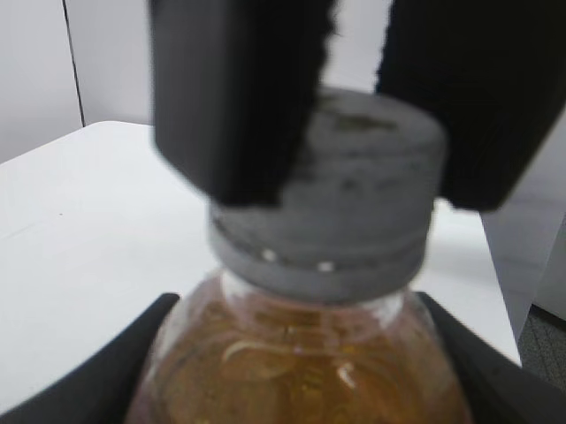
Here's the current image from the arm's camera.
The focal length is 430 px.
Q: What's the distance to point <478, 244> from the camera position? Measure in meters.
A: Approximately 0.425 m.
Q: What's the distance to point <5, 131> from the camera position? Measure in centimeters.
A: Approximately 59.6 cm.
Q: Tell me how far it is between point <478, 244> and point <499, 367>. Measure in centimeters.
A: Approximately 38.0 cm.
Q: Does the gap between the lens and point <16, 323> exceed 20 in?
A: No.
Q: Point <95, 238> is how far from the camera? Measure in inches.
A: Approximately 16.0 in.
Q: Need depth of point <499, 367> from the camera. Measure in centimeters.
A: Approximately 7.7 cm.
